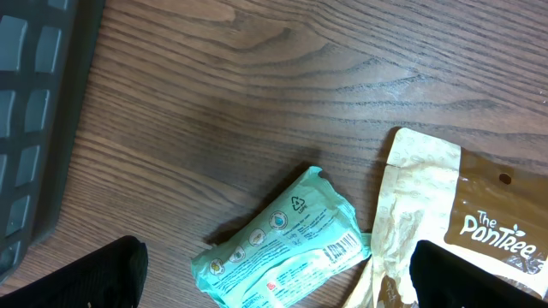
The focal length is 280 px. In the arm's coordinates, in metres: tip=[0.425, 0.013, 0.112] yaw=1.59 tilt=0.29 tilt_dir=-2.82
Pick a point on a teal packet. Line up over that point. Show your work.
Teal packet: pixel (301, 242)
Going straight down, the gripper lands at: (287, 171)
Offset right in the picture ≈ 0.011 m
Offset up in the picture ≈ -0.044 m
Picture right, in the arm's axes = (cos(yaw), sin(yaw)) = (cos(1.59), sin(1.59)) = (-0.019, 1.000)
Picture up, in the arm's axes = (-sin(yaw), cos(yaw)) = (-1.000, -0.019)
Move = offset right × picture right + offset up × picture up = 0.011 × (-0.019, 1.000) + (-0.044) × (-1.000, -0.019) = (0.044, 0.012) m
Goal = tip + move = (0.425, 0.013) + (0.044, 0.012) = (0.469, 0.025) m
Length of the move = √(0.044² + 0.012²) = 0.046 m
Lined up before moving (within 0.02 m)? 0.046 ≥ 0.02, so no
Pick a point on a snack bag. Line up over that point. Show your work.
Snack bag: pixel (463, 202)
Going straight down, the gripper lands at: (287, 171)
Offset right in the picture ≈ 0.111 m
Offset up in the picture ≈ -0.009 m
Picture right, in the arm's axes = (cos(yaw), sin(yaw)) = (cos(1.59), sin(1.59)) = (-0.019, 1.000)
Picture up, in the arm's axes = (-sin(yaw), cos(yaw)) = (-1.000, -0.019)
Move = offset right × picture right + offset up × picture up = 0.111 × (-0.019, 1.000) + (-0.009) × (-1.000, -0.019) = (0.007, 0.111) m
Goal = tip + move = (0.425, 0.013) + (0.007, 0.111) = (0.432, 0.124) m
Length of the move = √(0.007² + 0.111²) = 0.111 m
Lined up before moving (within 0.02 m)? 0.111 ≥ 0.02, so no
